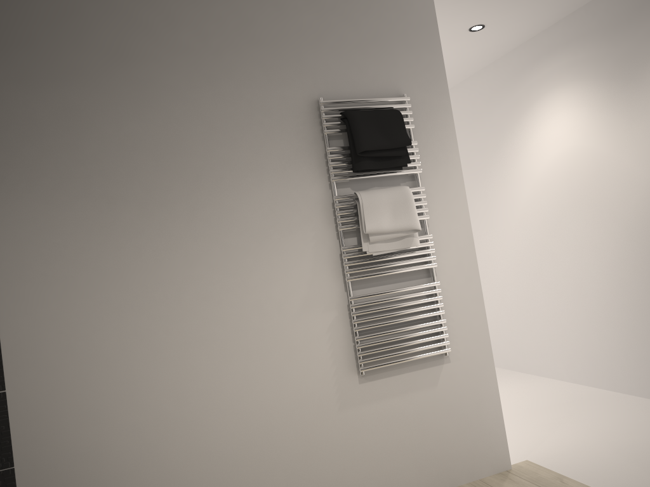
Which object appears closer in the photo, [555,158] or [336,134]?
[336,134]

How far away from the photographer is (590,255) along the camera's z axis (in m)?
3.82

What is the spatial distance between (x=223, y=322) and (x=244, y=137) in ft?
2.67

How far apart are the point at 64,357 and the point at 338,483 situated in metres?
1.27

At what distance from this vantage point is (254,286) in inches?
96.3

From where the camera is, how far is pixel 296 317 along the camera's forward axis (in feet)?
8.18

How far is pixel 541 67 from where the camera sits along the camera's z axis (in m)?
4.04

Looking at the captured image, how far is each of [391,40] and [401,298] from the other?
1.28 meters

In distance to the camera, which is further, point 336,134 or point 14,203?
point 336,134

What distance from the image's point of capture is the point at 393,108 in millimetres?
2727

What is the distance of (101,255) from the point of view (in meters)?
2.26

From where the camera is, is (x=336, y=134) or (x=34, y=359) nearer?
(x=34, y=359)

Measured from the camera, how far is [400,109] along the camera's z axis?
2784mm

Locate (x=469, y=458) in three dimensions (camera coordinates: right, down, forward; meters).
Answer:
(0.69, 1.12, 2.70)

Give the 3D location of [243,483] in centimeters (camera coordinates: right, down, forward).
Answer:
(-34, 108, 234)

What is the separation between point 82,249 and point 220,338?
66 cm

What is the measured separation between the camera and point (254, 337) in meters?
2.42

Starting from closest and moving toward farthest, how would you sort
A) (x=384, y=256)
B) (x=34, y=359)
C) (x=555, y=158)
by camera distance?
1. (x=34, y=359)
2. (x=384, y=256)
3. (x=555, y=158)

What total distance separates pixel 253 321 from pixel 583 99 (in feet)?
8.86

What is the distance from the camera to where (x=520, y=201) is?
174 inches

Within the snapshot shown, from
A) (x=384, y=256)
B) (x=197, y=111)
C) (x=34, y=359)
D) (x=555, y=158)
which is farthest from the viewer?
(x=555, y=158)

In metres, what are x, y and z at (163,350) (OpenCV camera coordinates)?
(-0.66, 0.51, 2.29)

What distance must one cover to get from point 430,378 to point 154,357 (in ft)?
4.16
